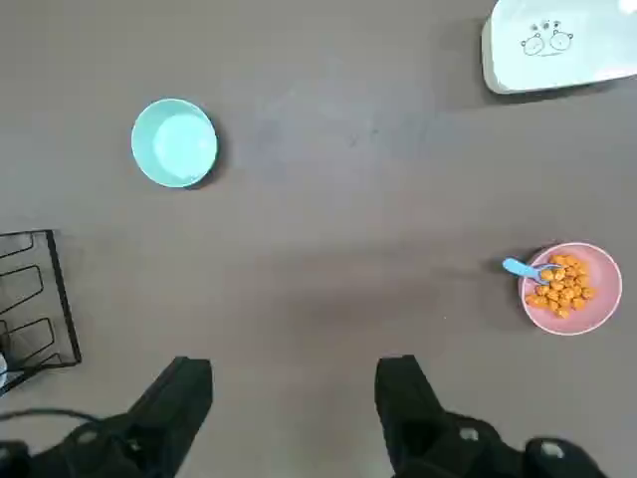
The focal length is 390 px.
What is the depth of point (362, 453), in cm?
64.9
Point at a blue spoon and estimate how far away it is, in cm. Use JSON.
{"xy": [512, 264], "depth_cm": 50.6}
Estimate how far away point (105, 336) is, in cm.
63.0
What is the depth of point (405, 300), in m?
0.60
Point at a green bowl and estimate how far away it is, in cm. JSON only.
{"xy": [173, 138], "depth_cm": 56.8}
